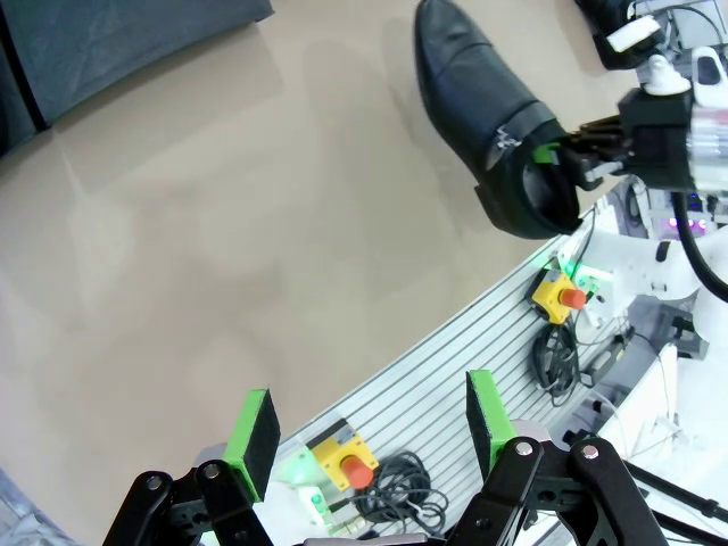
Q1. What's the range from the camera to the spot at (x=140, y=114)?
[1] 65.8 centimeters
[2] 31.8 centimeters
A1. 2

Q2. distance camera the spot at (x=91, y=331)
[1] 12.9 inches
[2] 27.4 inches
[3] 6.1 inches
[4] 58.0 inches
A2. 1

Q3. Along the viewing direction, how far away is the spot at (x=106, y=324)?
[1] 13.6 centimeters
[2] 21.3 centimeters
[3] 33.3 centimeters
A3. 3

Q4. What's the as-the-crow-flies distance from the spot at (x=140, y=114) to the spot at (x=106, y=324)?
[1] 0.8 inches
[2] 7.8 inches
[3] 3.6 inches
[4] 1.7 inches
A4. 2

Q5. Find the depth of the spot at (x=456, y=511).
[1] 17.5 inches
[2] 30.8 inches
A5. 2

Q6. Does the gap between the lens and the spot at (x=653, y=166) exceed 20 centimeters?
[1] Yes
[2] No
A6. 1

